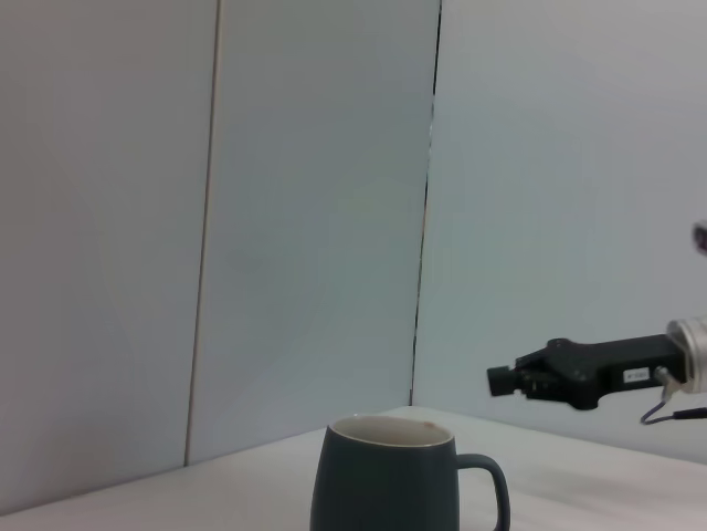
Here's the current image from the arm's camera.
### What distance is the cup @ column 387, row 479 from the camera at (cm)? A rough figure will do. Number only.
36

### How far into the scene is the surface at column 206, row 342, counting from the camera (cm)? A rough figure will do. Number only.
61

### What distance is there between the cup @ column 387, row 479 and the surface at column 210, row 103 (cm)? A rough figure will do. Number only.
37

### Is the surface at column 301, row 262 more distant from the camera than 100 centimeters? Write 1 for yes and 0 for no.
0

